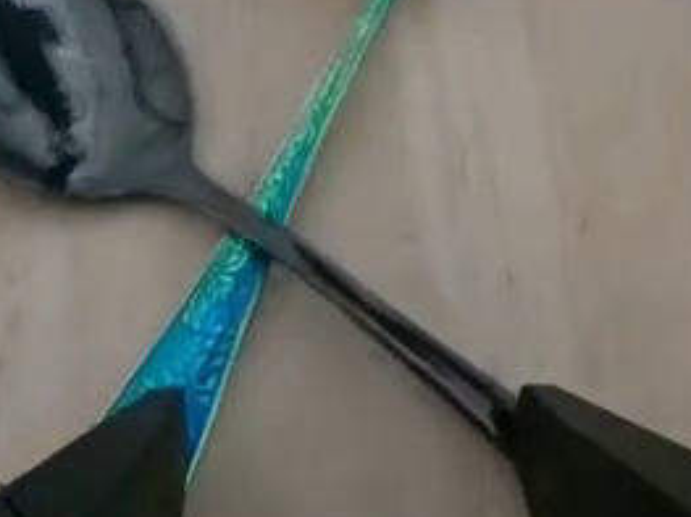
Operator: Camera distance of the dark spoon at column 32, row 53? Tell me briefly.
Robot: 125 millimeters from the camera.
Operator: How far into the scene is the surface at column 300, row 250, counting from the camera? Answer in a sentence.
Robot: It's roughly 125 millimeters from the lens.
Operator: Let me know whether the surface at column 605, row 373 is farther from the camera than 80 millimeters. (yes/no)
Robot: Yes.
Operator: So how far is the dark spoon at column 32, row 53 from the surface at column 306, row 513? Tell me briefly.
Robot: About 78 millimeters.
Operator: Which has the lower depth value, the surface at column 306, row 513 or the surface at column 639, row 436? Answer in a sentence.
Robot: The surface at column 639, row 436 is nearer.
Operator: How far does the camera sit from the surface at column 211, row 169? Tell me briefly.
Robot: Estimated at 134 millimeters.
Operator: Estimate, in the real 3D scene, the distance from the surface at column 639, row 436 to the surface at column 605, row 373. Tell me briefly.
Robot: Best guess: 36 millimeters.
